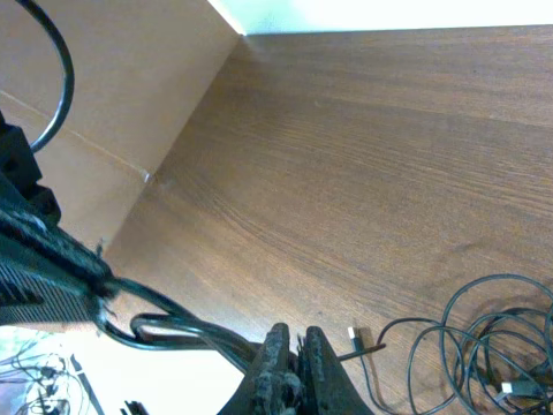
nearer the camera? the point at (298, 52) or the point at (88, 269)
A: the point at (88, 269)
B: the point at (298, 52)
A
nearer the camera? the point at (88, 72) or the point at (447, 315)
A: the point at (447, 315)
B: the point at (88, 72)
A
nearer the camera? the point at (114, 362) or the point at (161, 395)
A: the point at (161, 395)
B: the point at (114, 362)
A
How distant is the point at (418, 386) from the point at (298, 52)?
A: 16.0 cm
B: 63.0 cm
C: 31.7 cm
B
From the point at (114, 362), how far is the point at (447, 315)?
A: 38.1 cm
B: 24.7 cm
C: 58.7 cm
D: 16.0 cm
C
